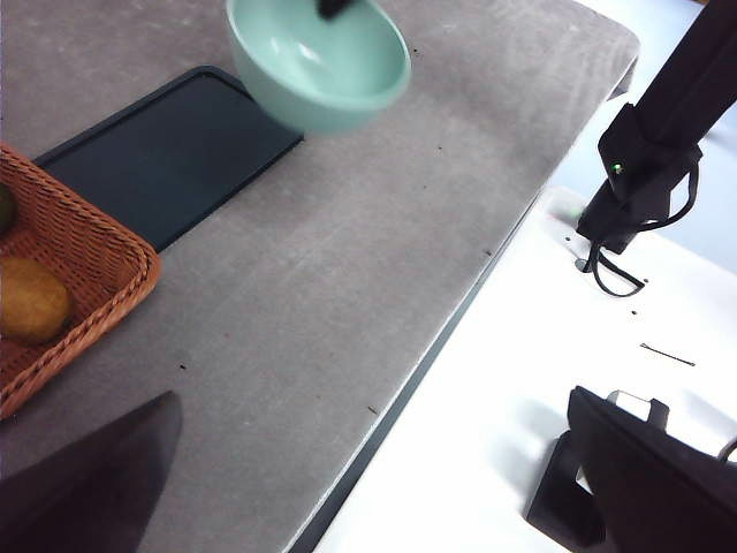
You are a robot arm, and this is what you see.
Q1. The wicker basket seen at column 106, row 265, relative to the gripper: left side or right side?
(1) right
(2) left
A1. 2

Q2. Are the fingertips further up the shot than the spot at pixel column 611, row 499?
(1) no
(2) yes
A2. 2

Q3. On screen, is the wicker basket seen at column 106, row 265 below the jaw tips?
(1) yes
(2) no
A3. 2

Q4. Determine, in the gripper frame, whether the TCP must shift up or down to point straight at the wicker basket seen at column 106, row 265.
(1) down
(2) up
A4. 1

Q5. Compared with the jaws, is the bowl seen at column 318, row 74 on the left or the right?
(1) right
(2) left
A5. 2

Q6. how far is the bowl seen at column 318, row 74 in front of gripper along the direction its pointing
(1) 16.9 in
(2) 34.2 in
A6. 1

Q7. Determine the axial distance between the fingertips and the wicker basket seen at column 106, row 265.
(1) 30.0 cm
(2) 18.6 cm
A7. 1

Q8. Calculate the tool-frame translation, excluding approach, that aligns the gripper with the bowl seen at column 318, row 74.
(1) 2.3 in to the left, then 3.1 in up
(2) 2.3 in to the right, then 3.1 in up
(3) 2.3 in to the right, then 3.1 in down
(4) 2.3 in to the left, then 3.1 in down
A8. 1

